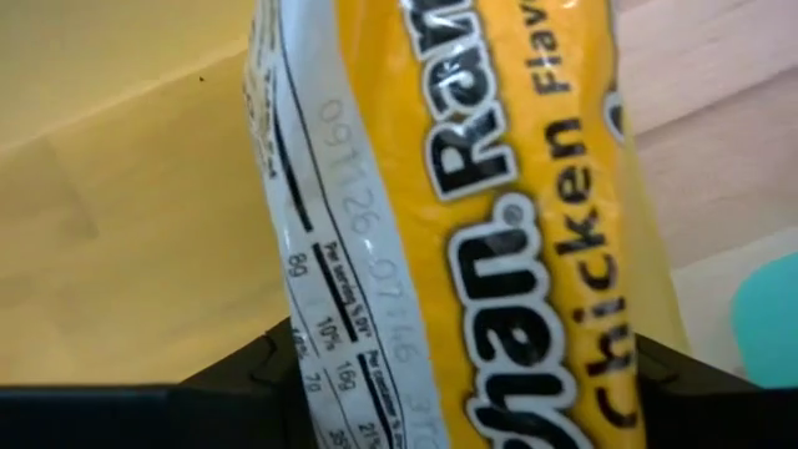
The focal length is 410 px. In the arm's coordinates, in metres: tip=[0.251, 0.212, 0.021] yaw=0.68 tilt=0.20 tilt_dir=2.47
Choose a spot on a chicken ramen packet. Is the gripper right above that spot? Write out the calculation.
Chicken ramen packet: pixel (480, 225)
Going straight down, the gripper lands at: (439, 299)
Error right in the image ~ 0.002 m
Error up in the image ~ 0.029 m
Image right, in the arm's axes = (cos(yaw), sin(yaw)) = (cos(0.68), sin(0.68)) = (0.778, 0.629)
Image up, in the arm's axes = (-sin(yaw), cos(yaw)) = (-0.629, 0.778)
Move = error right * image right + error up * image up = 0.002 * (0.778, 0.629) + 0.029 * (-0.629, 0.778) = (-0.017, 0.024) m
Goal = tip + move = (0.251, 0.212) + (-0.017, 0.024) = (0.234, 0.236) m
Distance to move = sqrt((-0.017)**2 + 0.024**2) = 0.029 m
Lined up (within 0.02 m)? 0.029 >= 0.02, so no
